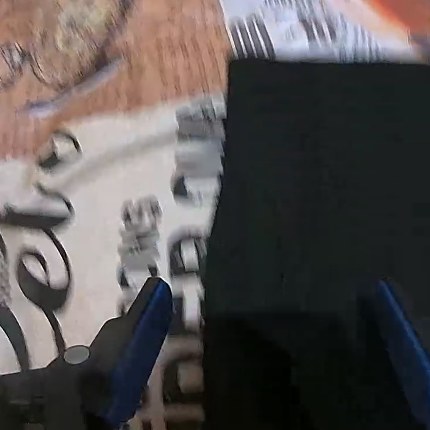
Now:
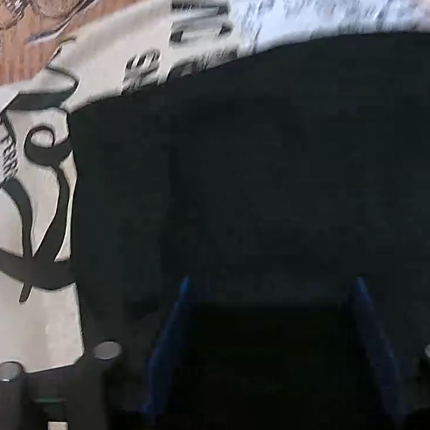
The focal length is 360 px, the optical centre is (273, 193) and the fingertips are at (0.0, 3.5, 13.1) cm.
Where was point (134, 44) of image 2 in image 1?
[133, 179]
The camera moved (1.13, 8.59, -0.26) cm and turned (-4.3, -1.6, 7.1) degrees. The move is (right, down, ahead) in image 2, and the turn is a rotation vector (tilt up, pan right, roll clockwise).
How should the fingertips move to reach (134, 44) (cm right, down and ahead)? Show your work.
Same point in image 1: (133, 179)
Lens distortion: too large to triangulate
Estimated depth ≈ 20.8 cm
Right of the camera ≈ -9.1 cm
Down from the camera ≈ -9.7 cm
From the fingertips = (right, down, depth) - fingertips = (-9.1, -9.7, 20.8) - (0.0, 3.5, 13.1) = (-9.1, -13.2, 7.7) cm
Between the fingers? no
